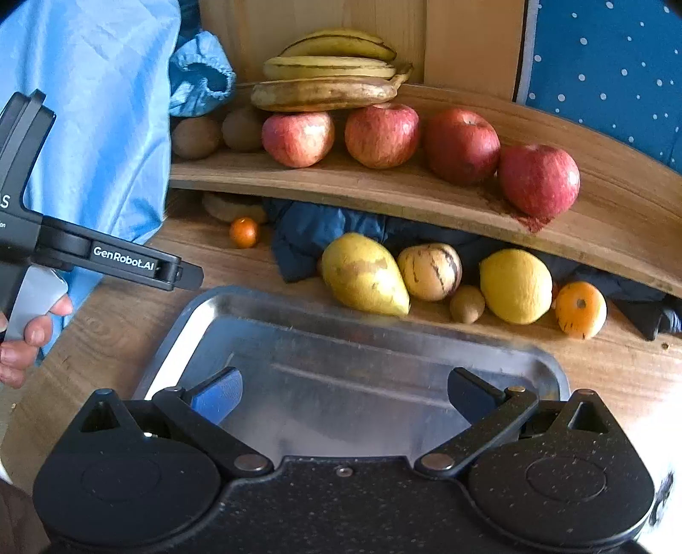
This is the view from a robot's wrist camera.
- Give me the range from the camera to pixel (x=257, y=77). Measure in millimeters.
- The camera sees pixel (x=257, y=77) at a depth of 289mm.
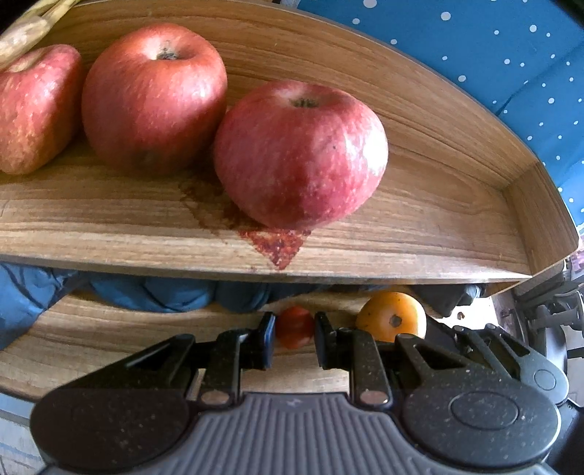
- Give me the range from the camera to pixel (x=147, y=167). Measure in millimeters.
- The camera sees pixel (x=147, y=167) at a depth of 90mm.
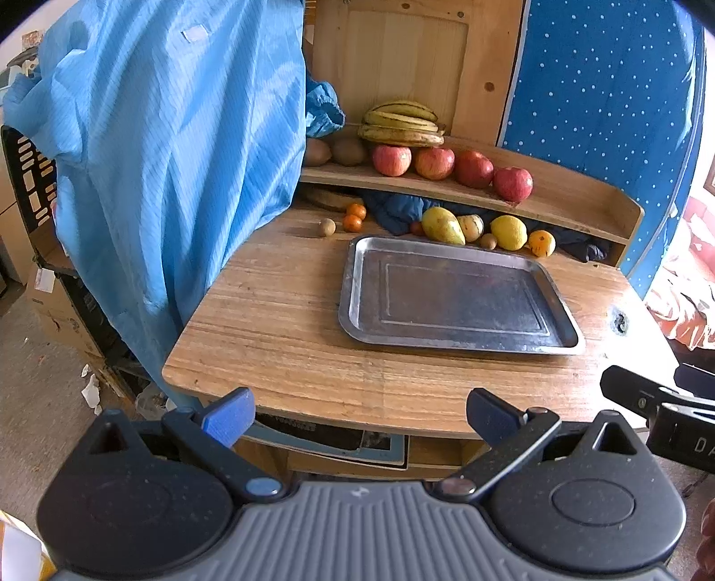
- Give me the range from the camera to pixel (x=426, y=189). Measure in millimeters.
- The camera sees pixel (x=426, y=189) at a depth of 493mm.
